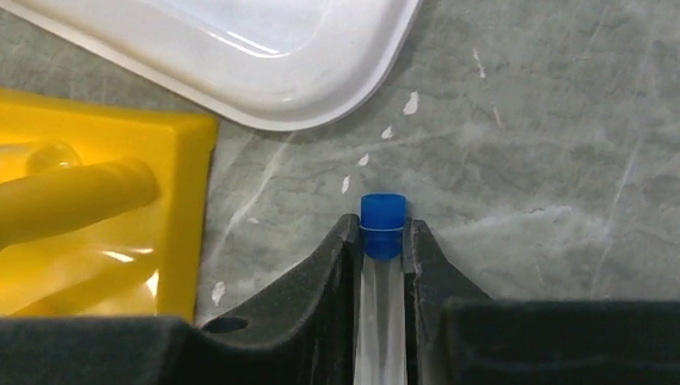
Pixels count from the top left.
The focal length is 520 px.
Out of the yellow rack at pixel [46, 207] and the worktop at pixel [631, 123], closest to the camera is the yellow rack.
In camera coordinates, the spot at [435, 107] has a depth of 14.7cm.
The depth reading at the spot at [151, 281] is 15.3cm.
